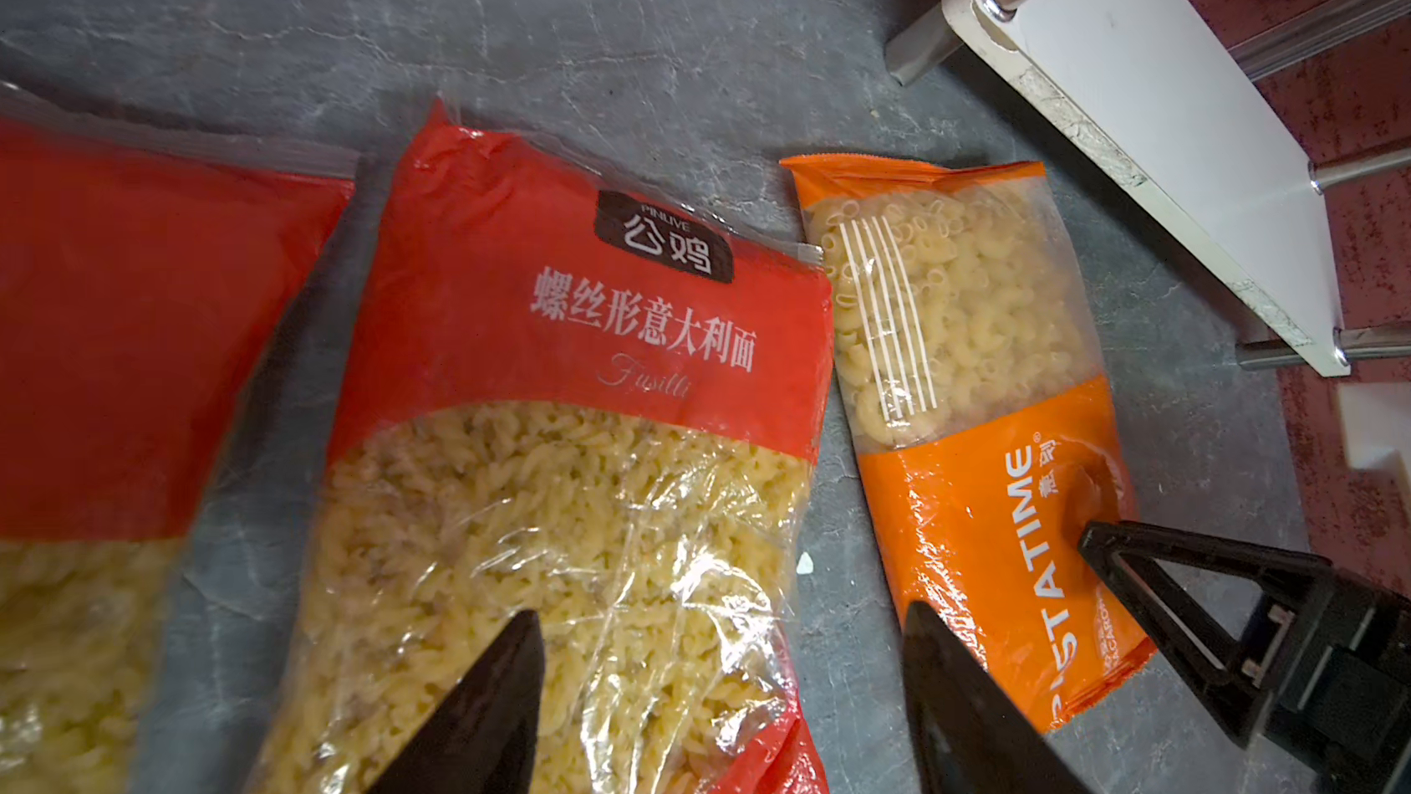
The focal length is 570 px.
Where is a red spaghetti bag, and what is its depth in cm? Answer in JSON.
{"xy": [587, 378], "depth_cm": 16.5}
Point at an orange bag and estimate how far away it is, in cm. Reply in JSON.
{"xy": [965, 333], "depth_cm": 27.2}
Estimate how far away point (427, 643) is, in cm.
13.4
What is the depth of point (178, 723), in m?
0.138
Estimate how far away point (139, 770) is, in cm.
13.3
